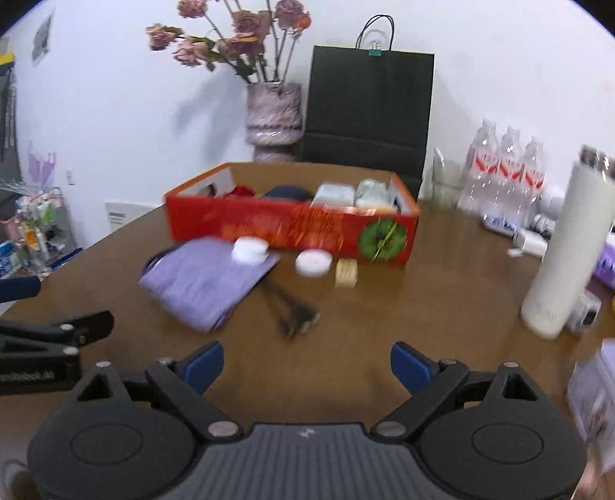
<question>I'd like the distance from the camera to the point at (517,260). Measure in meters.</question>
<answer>0.382 m.</answer>
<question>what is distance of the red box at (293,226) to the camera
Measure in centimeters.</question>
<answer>32.4 cm.</answer>
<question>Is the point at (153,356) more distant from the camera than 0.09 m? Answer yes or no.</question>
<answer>Yes.</answer>
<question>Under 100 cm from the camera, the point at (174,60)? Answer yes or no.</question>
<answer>Yes.</answer>
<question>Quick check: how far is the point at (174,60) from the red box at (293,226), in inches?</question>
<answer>30.4 in.</answer>
